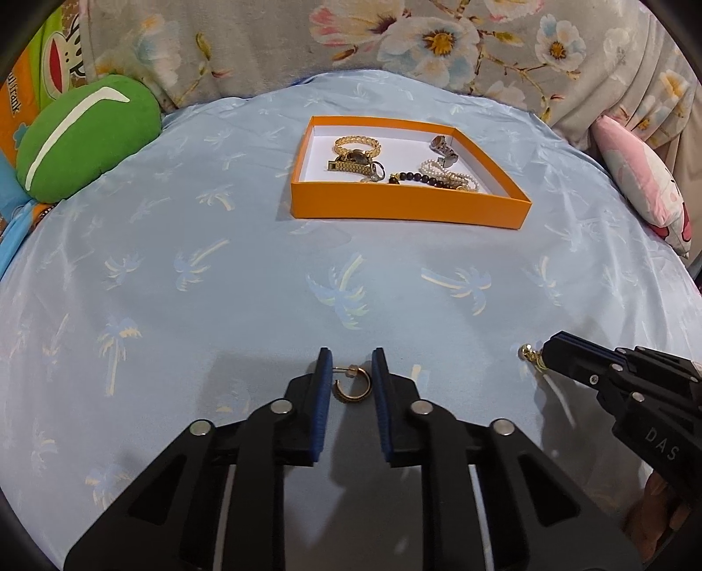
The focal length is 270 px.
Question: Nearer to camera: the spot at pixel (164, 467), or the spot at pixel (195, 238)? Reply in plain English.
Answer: Looking at the spot at pixel (164, 467) and the spot at pixel (195, 238), the camera sits closer to the spot at pixel (164, 467).

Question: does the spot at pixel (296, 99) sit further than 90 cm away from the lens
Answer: No

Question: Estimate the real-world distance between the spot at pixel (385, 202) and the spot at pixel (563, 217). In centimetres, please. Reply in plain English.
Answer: A straight line from the spot at pixel (385, 202) to the spot at pixel (563, 217) would be 23.8 cm long.

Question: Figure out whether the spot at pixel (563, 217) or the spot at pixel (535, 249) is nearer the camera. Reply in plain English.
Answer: The nearer to the camera, of the spot at pixel (535, 249) and the spot at pixel (563, 217), is the spot at pixel (535, 249).

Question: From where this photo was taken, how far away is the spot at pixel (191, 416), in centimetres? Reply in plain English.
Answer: The distance between the lens and the spot at pixel (191, 416) is 10.3 cm.

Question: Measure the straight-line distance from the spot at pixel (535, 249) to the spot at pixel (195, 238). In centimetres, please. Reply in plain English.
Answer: The direct distance between the spot at pixel (535, 249) and the spot at pixel (195, 238) works out to 28.9 cm.

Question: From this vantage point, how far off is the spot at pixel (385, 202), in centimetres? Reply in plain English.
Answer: The spot at pixel (385, 202) is at a depth of 19.5 cm.

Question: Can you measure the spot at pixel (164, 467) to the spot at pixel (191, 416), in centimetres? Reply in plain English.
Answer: A string stretched from the spot at pixel (164, 467) to the spot at pixel (191, 416) would measure 6.5 cm.

